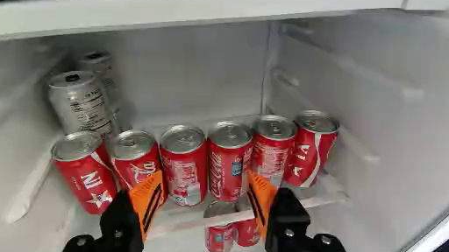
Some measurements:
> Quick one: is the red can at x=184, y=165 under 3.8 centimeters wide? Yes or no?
no
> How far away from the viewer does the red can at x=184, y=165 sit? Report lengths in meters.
0.240 meters
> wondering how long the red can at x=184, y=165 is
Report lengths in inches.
4.3 inches
